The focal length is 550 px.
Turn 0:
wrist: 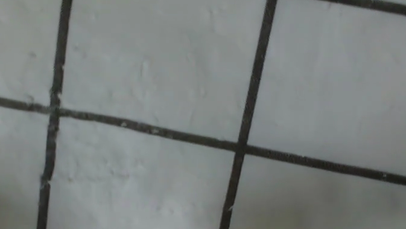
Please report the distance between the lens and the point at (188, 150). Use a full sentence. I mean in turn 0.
The point at (188, 150) has a depth from the camera of 13.9 cm.

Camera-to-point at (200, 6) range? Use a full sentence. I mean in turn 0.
Relative to the camera, the point at (200, 6) sits at a depth of 13.3 cm.

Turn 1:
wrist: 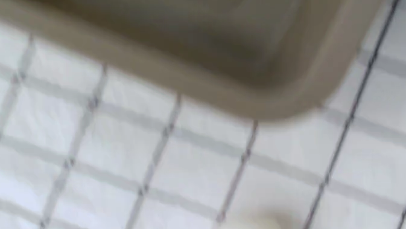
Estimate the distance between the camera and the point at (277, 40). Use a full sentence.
The camera's distance to the point at (277, 40) comes out to 32.7 cm.

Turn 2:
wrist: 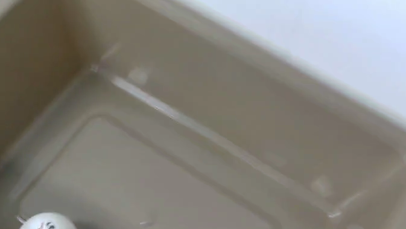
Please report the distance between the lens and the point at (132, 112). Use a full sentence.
The point at (132, 112) is at a depth of 42.8 cm.

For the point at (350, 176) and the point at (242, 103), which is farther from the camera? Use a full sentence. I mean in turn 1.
Of the two, the point at (350, 176) and the point at (242, 103), the farther is the point at (350, 176).

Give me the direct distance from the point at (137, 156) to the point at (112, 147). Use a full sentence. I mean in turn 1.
The point at (137, 156) and the point at (112, 147) sit about 1.6 cm from each other.

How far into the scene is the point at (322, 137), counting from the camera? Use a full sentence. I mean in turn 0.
The point at (322, 137) has a depth from the camera of 13.7 cm.

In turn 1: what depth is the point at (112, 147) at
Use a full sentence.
Relative to the camera, the point at (112, 147) sits at a depth of 32.3 cm.

